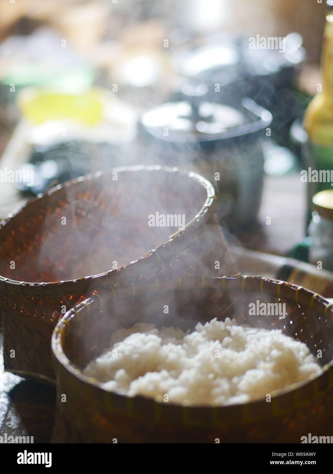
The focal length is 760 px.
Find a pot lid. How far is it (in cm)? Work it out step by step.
Position in the image: (192, 117)
Edges: (141, 120), (244, 115)
Apparent span = sqrt((244 - 141)**2 + (120 - 115)**2) = 103 px
Real span ~ 18.0 cm
Distance from the camera = focal length * real span / apparent span = 760 * 18.0 / 103 = 132.8 cm
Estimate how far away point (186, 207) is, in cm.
107.2
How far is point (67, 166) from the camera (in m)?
1.433
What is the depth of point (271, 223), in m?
1.332
